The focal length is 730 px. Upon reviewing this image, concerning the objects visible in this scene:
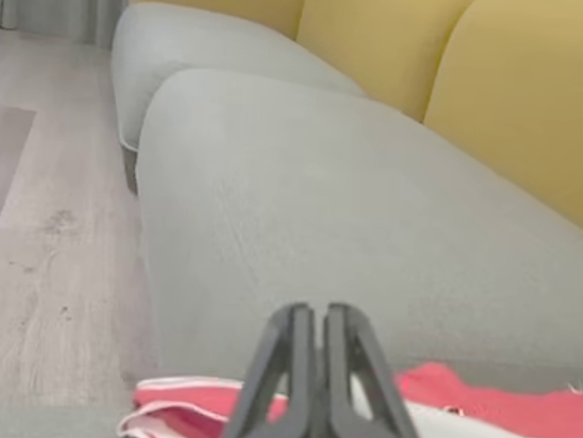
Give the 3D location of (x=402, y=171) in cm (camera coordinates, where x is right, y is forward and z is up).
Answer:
(14.6, 96.0, 6.2)

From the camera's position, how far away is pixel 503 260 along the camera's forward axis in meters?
0.725

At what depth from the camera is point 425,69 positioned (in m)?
1.687

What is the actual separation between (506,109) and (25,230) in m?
0.928

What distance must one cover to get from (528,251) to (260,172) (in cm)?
31.7

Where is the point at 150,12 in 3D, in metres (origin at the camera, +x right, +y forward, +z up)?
(-0.432, 2.281, 0.630)

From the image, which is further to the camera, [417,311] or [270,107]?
[270,107]

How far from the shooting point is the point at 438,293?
2.086 ft

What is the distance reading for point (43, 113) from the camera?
2.175 meters

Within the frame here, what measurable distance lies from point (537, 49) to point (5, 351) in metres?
1.002

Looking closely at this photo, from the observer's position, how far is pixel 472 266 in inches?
27.31

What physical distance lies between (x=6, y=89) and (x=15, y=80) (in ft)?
0.497

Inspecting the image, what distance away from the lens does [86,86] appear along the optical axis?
258.7 centimetres

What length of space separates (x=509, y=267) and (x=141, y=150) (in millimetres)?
862

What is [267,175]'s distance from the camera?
0.860 meters

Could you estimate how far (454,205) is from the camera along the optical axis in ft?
2.839

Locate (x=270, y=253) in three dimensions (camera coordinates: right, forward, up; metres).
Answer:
(-0.019, 0.674, -0.032)

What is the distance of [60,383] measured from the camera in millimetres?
962

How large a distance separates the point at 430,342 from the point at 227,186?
34.9 centimetres
